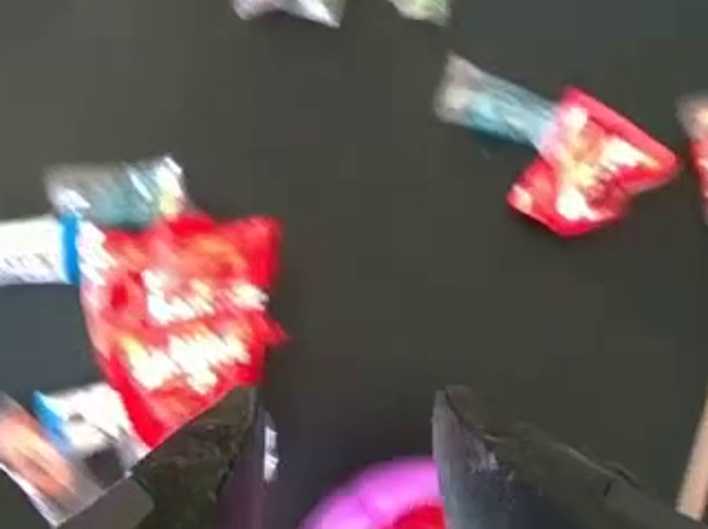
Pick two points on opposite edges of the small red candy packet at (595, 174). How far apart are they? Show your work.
Actual size: about 7.4 cm
Opposite edges: (561, 235), (627, 120)
Apparent size = sqrt((627 - 561)^2 + (235 - 120)^2) = 133 px
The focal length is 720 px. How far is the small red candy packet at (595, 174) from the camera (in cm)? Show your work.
Depth = focal length * actual size / apparent size = 720 * 7.4 / 133 = 40.1 cm
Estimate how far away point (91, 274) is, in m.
0.38
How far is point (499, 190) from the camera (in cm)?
40.4
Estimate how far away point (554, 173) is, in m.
0.40
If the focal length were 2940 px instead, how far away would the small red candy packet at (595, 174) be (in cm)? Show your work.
Depth = focal length * actual size / apparent size = 2940 * 7.4 / 133 = 163.6 cm
